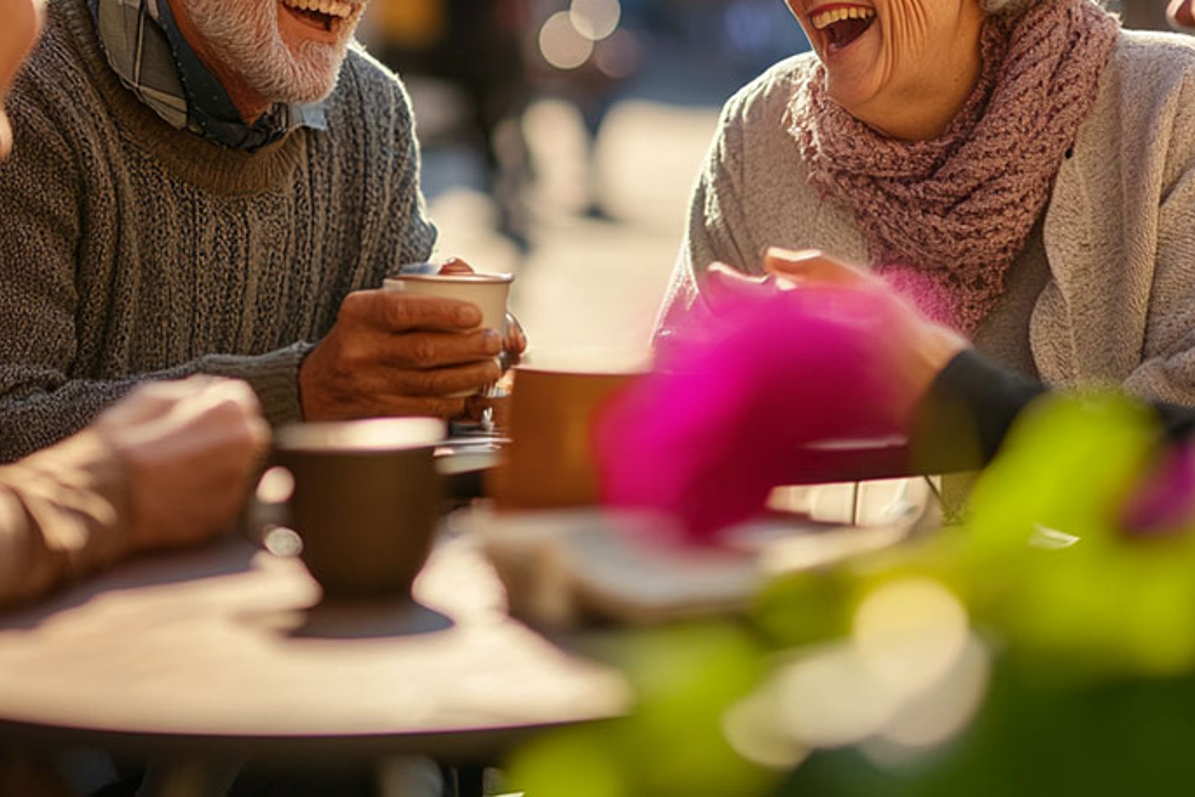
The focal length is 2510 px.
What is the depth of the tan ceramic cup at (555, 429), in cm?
221.9
